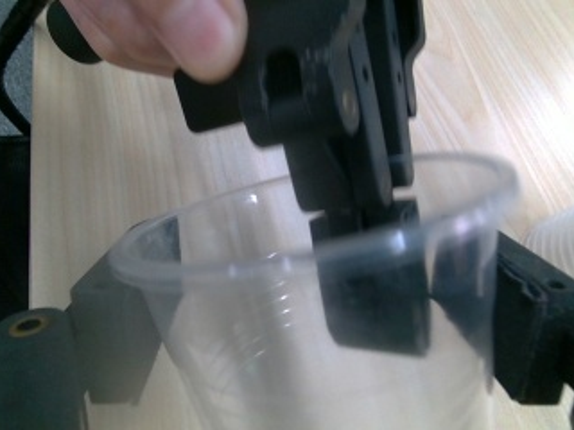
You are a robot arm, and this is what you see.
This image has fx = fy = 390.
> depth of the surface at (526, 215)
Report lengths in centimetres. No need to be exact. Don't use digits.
twenty-two centimetres
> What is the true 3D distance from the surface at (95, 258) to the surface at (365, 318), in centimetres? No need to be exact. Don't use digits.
thirteen centimetres
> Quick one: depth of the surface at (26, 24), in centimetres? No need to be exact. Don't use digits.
twenty centimetres
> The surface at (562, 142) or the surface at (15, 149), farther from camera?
the surface at (15, 149)
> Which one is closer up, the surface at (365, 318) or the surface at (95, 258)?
the surface at (365, 318)
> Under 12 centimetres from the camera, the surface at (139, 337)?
yes
